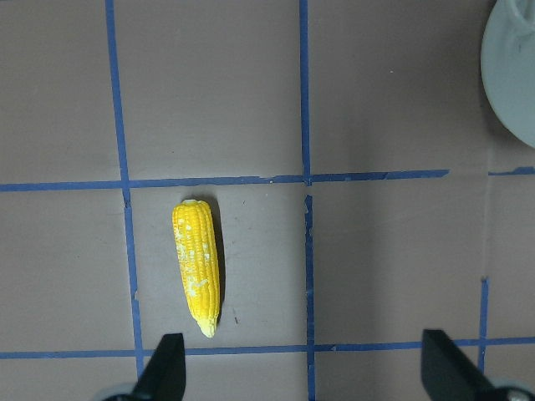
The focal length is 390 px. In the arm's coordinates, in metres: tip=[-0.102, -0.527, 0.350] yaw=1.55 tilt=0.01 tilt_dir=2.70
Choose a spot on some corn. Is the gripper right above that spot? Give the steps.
Corn: pixel (192, 216)
Spot straight below the gripper: (279, 218)
Offset right in the picture ≈ -0.107 m
Offset up in the picture ≈ 0.010 m
Picture right, in the arm's axes = (cos(yaw), sin(yaw)) = (cos(1.55), sin(1.55)) = (0.021, 1.000)
Picture up, in the arm's axes = (-sin(yaw), cos(yaw)) = (-1.000, 0.021)
Move = offset right · picture right + offset up · picture up = -0.107 · (0.021, 1.000) + 0.010 · (-1.000, 0.021) = (-0.012, -0.107) m
New position = tip + move = (-0.102, -0.527) + (-0.012, -0.107) = (-0.114, -0.634) m
Distance to move = √((-0.012)² + (-0.107)²) = 0.108 m
Lined up (within 0.02 m)? 0.108 ≥ 0.02, so no
